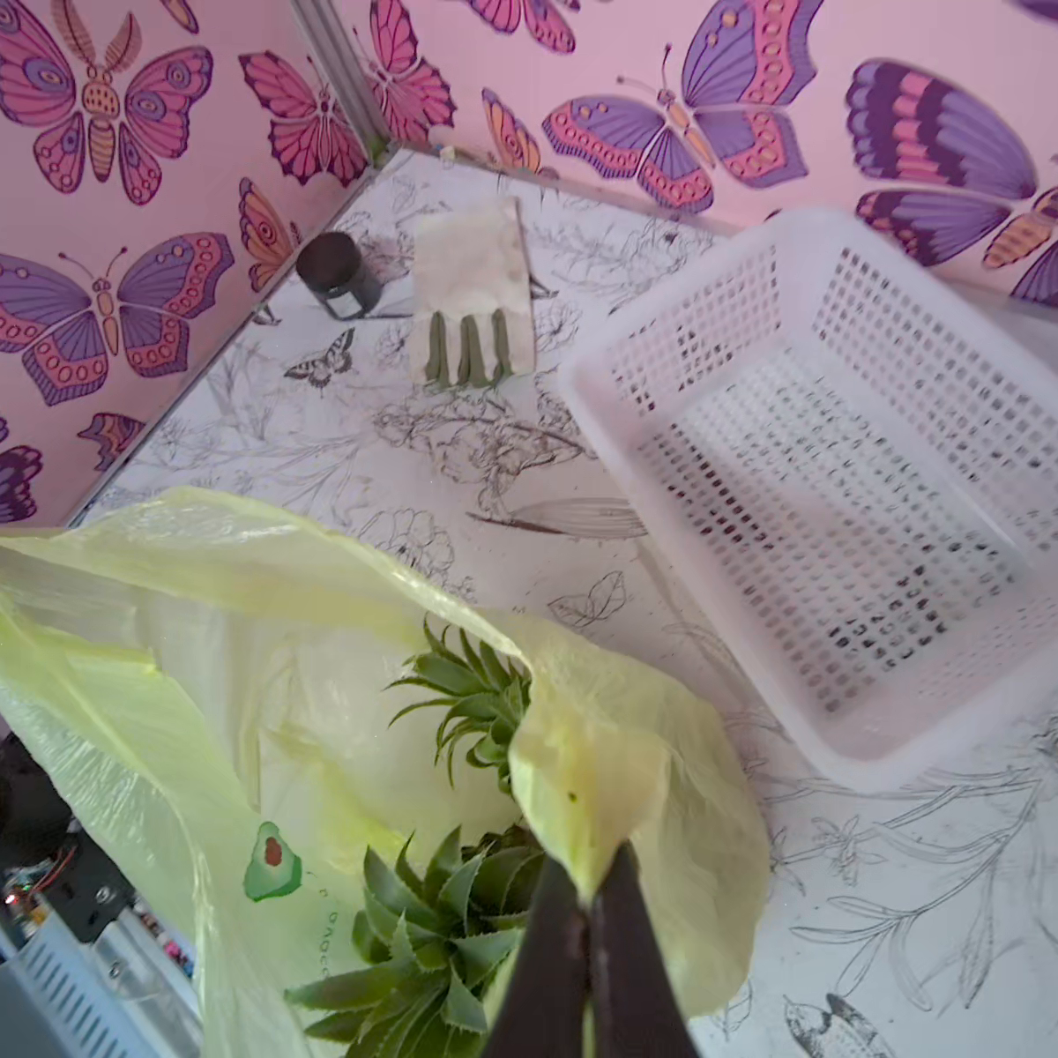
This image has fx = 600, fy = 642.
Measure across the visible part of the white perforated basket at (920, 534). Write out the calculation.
Physical size ~ 36.1 cm
Opposite edges: (733, 240), (1047, 694)
Size in the image = sqrt((1047 - 733)**2 + (694 - 240)**2) = 552 px
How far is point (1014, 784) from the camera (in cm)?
38.8
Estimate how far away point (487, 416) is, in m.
0.588
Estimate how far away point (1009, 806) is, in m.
0.384
